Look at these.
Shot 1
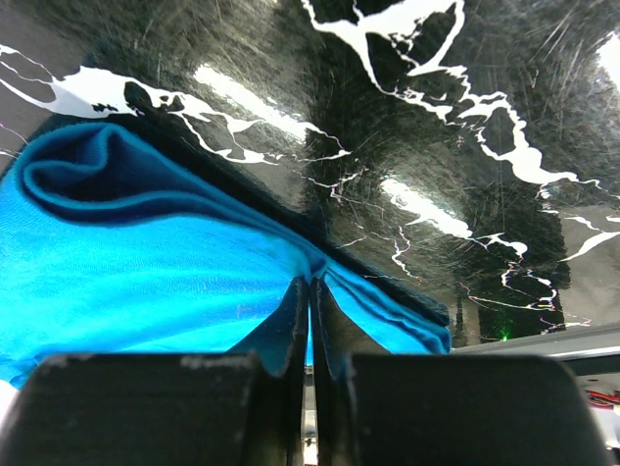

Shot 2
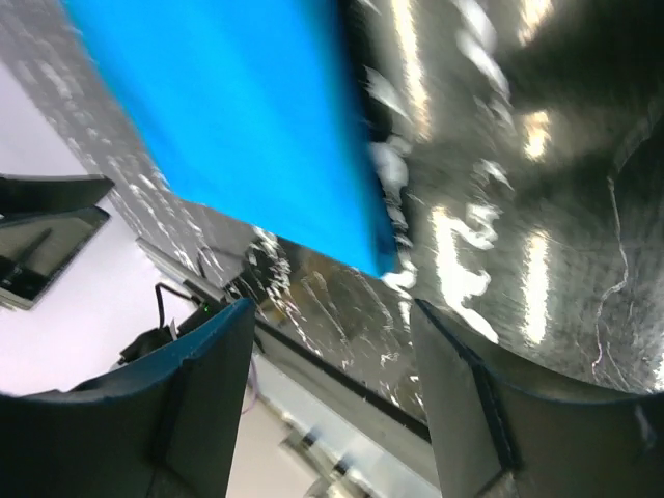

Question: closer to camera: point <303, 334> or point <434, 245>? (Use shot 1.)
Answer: point <303, 334>

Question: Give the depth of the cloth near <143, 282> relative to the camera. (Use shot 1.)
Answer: 0.177 meters

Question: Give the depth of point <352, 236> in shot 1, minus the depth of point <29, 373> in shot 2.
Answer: -0.622 meters

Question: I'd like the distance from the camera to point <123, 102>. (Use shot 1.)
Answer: 0.098 meters

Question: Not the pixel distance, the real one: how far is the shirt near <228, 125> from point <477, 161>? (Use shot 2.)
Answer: 0.127 meters

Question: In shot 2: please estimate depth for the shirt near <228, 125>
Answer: 0.203 meters

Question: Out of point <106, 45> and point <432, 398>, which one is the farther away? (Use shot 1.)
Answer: point <106, 45>

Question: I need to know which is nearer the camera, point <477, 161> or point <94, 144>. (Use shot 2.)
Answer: point <477, 161>

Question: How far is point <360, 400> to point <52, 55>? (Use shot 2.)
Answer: 0.451 meters

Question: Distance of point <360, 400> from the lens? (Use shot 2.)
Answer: 0.425 meters

